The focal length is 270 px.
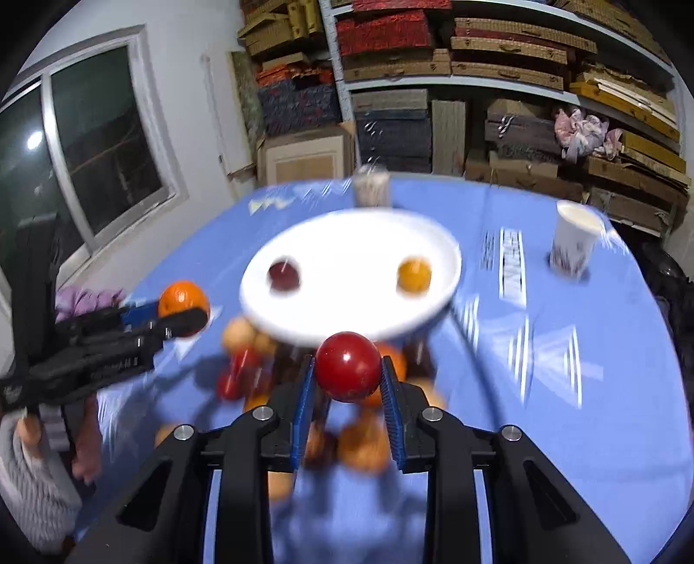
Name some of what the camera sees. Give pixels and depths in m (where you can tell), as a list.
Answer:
- grey sleeve (31, 477)
- small red tomato (348, 367): 0.109 m

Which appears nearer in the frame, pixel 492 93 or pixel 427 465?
pixel 427 465

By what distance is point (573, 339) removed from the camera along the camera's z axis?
19.8 cm

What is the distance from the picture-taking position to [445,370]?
21.4 centimetres

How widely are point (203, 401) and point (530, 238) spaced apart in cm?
48.3

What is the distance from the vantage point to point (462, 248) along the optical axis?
13.43 inches

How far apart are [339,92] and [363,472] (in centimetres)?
150.3

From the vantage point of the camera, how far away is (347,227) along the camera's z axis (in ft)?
1.293

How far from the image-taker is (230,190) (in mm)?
1415

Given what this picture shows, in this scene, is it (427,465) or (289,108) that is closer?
(427,465)

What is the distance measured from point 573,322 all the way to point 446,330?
0.503ft

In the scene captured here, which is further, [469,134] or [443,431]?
[469,134]

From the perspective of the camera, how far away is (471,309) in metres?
0.259

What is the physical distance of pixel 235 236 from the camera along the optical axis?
1.597 feet

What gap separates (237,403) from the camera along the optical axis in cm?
21.9

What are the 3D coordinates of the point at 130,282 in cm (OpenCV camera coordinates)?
(-109.7, -7.0, 101.3)

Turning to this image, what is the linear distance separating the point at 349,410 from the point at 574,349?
227 millimetres

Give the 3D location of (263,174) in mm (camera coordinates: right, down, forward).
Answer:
(-528, -749, 1468)
